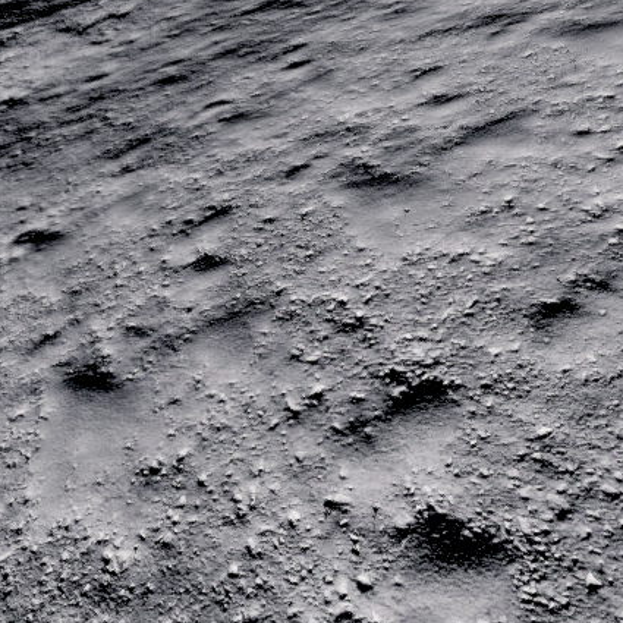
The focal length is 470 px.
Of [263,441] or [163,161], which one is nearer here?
[263,441]

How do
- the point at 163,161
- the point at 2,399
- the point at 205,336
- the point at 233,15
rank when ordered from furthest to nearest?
the point at 233,15 → the point at 163,161 → the point at 2,399 → the point at 205,336

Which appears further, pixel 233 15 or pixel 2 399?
pixel 233 15

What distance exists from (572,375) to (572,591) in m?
1.41

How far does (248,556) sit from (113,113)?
429 inches

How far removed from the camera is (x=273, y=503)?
3.70 m

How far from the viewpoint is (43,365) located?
5698 mm

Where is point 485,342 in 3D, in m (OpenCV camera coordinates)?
(1.44, 0.24, 3.98)

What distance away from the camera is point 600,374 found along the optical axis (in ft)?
11.6

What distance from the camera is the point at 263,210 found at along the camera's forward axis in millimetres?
6326

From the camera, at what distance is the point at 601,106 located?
17.8 ft

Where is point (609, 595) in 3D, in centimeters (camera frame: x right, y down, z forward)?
(163, 155, 277)

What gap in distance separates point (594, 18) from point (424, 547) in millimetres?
7702

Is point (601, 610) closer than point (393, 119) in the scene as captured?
Yes

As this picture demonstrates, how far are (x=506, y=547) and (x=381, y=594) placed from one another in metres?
0.83

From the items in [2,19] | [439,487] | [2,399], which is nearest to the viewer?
[439,487]

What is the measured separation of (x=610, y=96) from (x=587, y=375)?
154 inches

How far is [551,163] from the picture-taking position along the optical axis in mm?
5084

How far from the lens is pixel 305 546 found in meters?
3.44

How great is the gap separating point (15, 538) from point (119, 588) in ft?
4.30

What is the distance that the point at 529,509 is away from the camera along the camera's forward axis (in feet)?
10.3

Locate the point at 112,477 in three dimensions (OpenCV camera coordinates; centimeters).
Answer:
(-181, 149, 433)

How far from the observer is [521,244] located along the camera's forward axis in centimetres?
452
